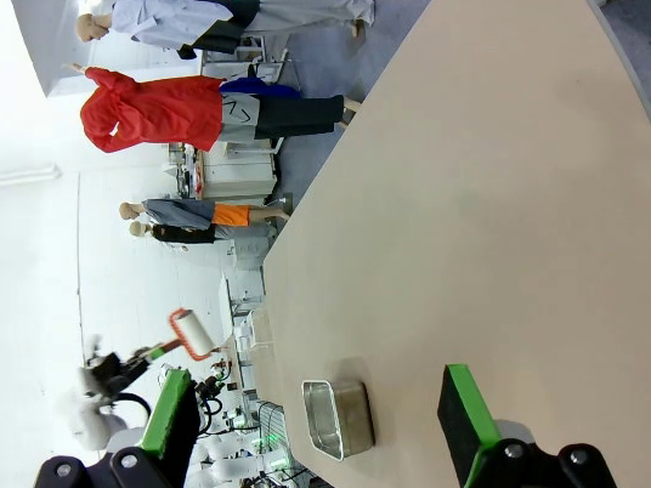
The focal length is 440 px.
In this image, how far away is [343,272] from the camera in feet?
2.27

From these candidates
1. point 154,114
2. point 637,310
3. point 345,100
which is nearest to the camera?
point 637,310

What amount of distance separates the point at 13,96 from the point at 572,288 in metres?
5.04

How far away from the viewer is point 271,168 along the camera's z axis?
4542 mm

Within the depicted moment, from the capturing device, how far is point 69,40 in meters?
4.16

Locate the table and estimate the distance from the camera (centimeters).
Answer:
(507, 196), 33.6 centimeters

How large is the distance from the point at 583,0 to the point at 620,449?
1.001 ft

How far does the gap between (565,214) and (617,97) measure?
92 mm

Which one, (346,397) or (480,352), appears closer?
(480,352)

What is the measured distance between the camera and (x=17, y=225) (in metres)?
4.73

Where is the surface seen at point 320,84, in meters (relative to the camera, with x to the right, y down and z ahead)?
(-0.041, -1.197, 3.160)

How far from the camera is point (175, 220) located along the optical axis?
4.34m

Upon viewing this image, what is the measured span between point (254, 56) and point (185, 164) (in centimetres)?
150.7

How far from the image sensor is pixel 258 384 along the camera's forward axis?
9.295ft

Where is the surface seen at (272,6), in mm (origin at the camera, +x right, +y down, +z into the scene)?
(-283, -1282, 2132)

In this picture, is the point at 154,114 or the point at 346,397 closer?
the point at 346,397

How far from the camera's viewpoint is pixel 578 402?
26.7cm

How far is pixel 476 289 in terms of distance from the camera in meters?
0.38
